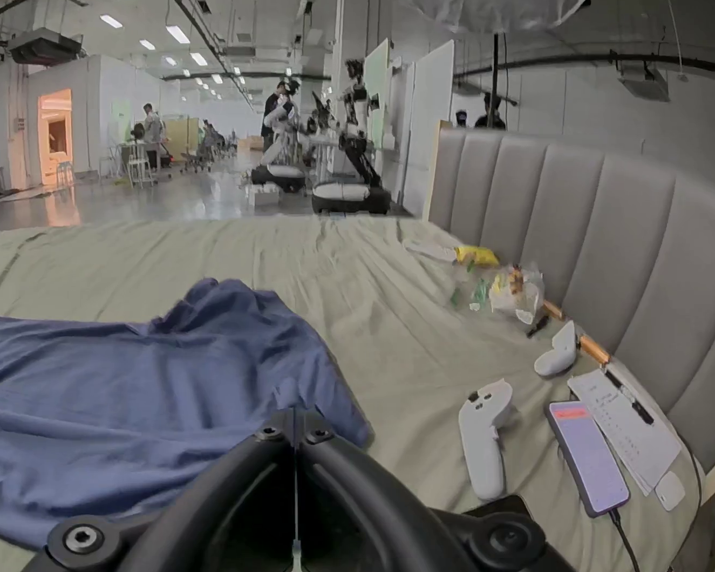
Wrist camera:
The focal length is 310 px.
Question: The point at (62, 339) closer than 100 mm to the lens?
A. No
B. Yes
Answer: A.

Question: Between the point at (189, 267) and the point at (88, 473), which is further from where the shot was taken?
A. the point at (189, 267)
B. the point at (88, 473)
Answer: A.

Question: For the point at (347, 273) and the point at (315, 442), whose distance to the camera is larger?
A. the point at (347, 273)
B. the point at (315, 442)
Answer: A.

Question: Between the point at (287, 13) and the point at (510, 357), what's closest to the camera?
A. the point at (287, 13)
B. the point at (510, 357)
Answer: B.

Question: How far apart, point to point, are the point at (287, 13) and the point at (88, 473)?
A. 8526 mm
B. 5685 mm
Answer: A.

